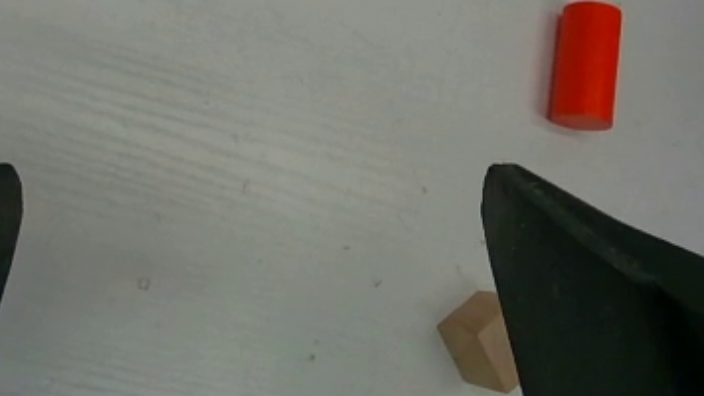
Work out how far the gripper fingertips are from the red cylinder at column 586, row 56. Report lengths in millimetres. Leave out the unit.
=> 216
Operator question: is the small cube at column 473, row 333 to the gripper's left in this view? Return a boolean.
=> false
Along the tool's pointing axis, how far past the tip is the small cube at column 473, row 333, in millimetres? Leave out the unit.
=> 34
